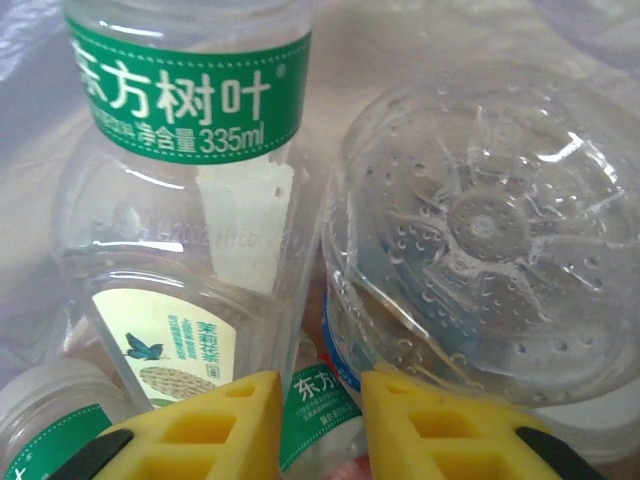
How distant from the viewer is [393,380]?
8.3 centimetres

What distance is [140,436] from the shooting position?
62 mm

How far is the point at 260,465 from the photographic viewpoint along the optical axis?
6.6cm

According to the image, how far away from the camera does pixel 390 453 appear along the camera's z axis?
0.06 meters

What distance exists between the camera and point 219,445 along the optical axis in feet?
0.20

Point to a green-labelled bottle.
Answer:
(322, 405)

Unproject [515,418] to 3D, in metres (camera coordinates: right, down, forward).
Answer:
(0.033, 0.030, 0.066)

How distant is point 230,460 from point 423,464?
27 millimetres

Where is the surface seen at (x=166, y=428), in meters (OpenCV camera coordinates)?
(-0.026, 0.032, 0.065)

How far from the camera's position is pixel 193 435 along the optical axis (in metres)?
0.07

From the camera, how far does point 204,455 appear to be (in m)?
0.06

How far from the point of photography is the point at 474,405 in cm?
7.1

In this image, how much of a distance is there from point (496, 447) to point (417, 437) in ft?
0.04
